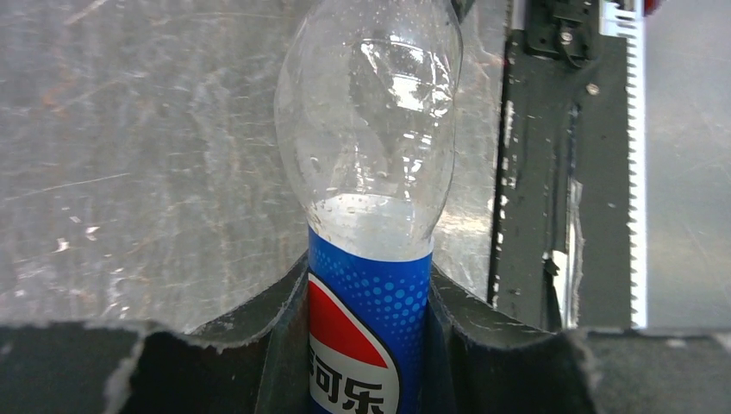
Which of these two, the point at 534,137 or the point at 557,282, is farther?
the point at 534,137

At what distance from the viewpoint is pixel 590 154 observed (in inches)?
13.03

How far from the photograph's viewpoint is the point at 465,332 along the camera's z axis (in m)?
0.07

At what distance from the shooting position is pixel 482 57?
352 millimetres

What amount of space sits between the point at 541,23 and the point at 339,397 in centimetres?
38.4

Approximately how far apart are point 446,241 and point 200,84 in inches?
10.25

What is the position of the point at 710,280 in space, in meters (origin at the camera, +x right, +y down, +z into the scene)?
(0.285, 0.061, 0.310)

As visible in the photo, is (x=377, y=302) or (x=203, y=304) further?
(x=203, y=304)

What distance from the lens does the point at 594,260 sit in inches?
12.24

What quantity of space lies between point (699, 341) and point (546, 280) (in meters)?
0.30

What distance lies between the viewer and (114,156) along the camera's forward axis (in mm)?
319

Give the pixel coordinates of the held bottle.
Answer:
(371,172)

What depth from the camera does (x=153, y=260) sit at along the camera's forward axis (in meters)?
0.30

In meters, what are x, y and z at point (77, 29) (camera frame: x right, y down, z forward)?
(-0.274, -0.166, 0.344)

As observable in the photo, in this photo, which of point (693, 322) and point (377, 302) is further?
point (693, 322)

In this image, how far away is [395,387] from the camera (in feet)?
0.32

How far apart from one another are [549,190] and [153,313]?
0.34m

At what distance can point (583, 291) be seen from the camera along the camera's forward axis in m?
0.30
